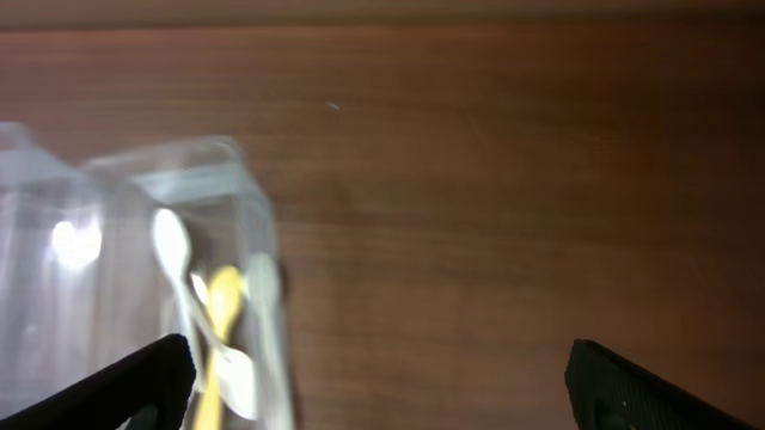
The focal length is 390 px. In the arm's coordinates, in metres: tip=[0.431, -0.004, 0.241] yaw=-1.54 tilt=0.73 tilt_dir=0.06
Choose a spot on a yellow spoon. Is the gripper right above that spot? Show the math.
Yellow spoon: pixel (224, 294)
Where the gripper would land: (387, 339)
Offset right in the picture ≈ -0.148 m
Offset up in the picture ≈ 0.038 m
Picture right, in the arm's axes = (cos(yaw), sin(yaw)) = (cos(-1.54), sin(-1.54)) = (0.031, -1.000)
Picture up, in the arm's axes = (-sin(yaw), cos(yaw)) = (1.000, 0.031)
Move = offset right × picture right + offset up × picture up = -0.148 × (0.031, -1.000) + 0.038 × (1.000, 0.031) = (0.033, 0.149) m
New position = tip + move = (0.431, -0.004) + (0.033, 0.149) = (0.464, 0.145) m
Length of the move = √(0.033² + 0.149²) = 0.153 m
Lined up (within 0.02 m)? 0.153 ≥ 0.02, so no
